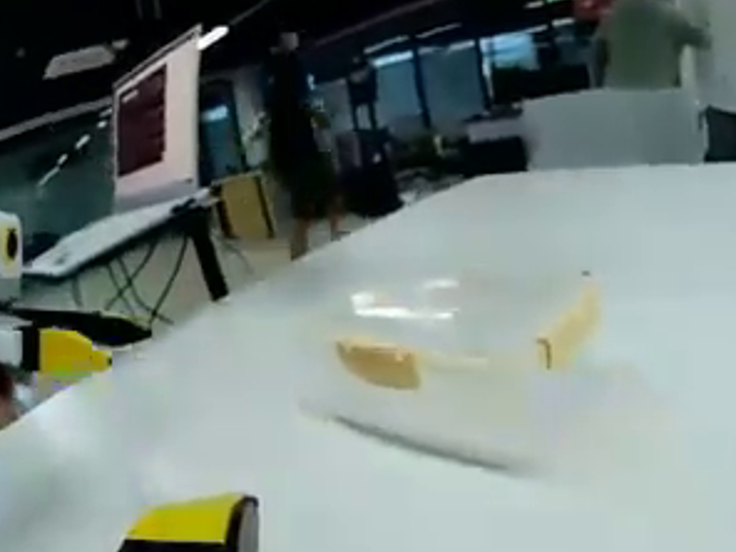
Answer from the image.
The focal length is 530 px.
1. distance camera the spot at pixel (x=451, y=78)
Maybe 523.6 cm.
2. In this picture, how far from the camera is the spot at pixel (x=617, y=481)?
Looks like 22.4 cm.
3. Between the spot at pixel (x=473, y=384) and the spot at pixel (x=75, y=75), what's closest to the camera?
The spot at pixel (x=473, y=384), it seems.
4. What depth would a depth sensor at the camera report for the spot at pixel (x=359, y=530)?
The camera is 25.1 cm from the spot at pixel (x=359, y=530).
